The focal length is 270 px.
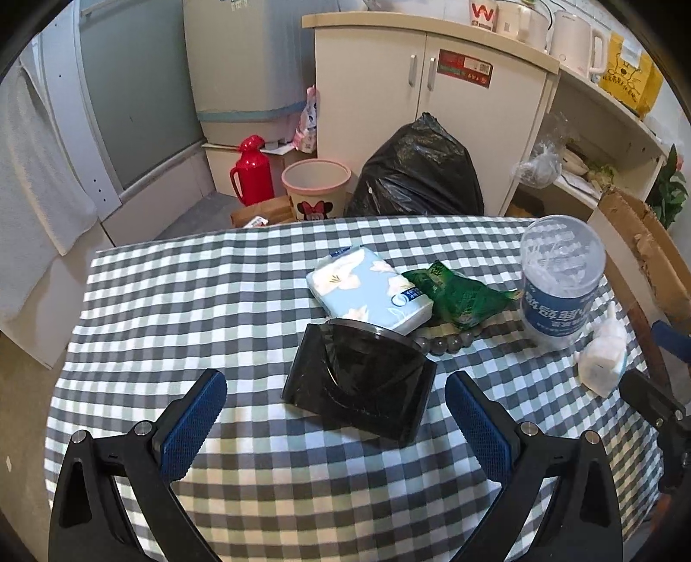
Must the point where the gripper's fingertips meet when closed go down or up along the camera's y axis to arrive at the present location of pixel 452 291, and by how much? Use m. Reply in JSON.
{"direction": "up", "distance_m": 0.038}

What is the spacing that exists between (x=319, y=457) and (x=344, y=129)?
914 mm

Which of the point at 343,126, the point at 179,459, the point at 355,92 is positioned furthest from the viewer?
the point at 343,126

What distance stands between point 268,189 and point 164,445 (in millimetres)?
946

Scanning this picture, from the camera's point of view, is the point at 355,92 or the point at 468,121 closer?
the point at 468,121

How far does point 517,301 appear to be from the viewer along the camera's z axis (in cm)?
18.9

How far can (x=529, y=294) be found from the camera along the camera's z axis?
135 mm

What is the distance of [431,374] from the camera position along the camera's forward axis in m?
0.124

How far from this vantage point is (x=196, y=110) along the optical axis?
2.679 ft

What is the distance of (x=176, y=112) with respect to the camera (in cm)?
77.4

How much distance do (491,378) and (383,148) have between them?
2.354ft

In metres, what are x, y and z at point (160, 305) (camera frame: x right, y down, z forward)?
(-0.139, 0.007, 0.180)

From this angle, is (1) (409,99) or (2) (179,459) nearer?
(2) (179,459)

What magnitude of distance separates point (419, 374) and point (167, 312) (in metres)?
0.182

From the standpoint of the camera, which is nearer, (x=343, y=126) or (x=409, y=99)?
(x=409, y=99)

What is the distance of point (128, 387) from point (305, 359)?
0.138m

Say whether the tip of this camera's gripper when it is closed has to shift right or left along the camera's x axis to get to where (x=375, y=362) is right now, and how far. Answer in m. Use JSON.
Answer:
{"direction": "right", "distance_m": 0.019}

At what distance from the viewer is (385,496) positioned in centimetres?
11.1

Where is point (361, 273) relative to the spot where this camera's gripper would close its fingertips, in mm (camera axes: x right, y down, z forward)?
(17, -50, 41)

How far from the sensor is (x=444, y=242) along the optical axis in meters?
0.225

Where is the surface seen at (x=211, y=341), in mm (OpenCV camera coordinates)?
(-84, 30, 166)

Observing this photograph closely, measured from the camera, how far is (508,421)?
68 mm

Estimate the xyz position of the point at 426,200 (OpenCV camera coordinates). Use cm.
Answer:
(24.6, -25.9, 65.9)

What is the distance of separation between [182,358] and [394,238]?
0.642ft

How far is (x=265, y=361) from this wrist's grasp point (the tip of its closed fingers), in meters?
0.052

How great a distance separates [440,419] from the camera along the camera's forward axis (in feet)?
0.448

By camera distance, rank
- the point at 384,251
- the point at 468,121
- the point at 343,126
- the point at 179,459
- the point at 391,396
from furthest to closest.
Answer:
the point at 343,126
the point at 468,121
the point at 384,251
the point at 391,396
the point at 179,459
